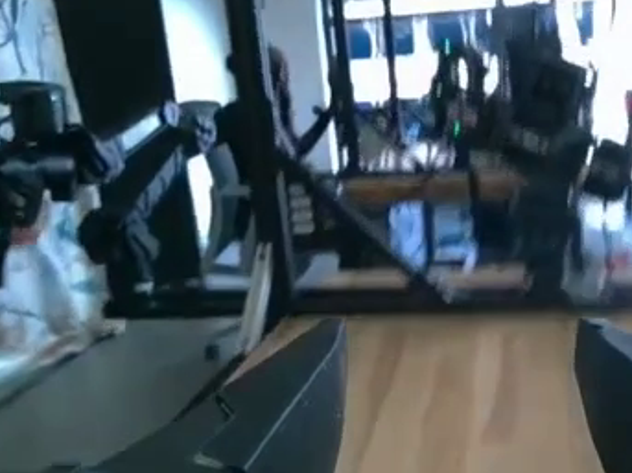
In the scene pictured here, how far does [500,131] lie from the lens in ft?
1.804

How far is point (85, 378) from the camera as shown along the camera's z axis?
2.498 m

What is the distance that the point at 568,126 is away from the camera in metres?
0.544

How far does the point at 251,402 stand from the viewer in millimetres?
76

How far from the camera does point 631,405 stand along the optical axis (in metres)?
0.077

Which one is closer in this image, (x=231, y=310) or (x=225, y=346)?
(x=225, y=346)

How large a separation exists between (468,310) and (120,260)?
1.678 feet

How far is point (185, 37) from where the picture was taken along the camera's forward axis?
10.464 feet

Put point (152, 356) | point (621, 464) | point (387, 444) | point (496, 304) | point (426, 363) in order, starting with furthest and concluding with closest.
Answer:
point (152, 356) > point (496, 304) > point (426, 363) > point (387, 444) > point (621, 464)

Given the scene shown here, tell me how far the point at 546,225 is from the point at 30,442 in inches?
75.80

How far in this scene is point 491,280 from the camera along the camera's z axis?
849 mm

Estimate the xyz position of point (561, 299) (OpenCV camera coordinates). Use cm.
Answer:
(32.3, 8.3, 75.2)

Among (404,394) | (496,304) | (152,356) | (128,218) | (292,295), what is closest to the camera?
(404,394)

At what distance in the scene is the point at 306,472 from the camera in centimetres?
8.3

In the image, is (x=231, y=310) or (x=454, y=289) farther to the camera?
(x=231, y=310)

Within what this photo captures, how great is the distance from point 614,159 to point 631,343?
51.7cm

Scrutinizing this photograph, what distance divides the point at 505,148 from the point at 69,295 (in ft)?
8.069

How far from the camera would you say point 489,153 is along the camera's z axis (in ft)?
1.820

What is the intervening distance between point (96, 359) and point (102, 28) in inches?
62.85

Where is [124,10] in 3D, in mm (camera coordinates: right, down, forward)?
(-909, -1099, 3132)

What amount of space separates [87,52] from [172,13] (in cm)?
44.4

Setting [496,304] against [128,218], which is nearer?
[496,304]

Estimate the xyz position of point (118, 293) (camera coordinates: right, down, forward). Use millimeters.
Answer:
(-284, 85, 941)
